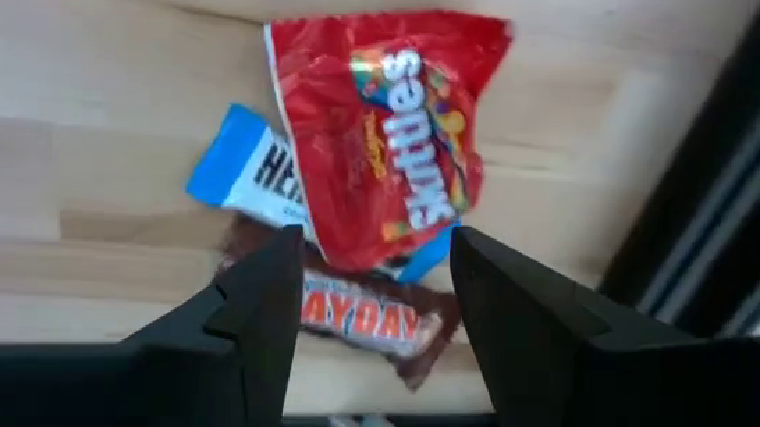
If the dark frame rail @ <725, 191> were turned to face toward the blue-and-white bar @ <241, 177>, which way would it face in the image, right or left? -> left
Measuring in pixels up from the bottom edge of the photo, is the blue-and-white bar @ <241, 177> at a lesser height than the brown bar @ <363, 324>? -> no
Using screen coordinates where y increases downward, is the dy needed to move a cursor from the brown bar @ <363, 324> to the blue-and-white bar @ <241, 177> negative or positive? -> negative
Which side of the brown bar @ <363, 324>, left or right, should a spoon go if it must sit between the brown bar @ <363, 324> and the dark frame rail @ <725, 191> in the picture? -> right
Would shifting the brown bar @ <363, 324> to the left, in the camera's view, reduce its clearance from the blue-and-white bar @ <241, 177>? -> yes
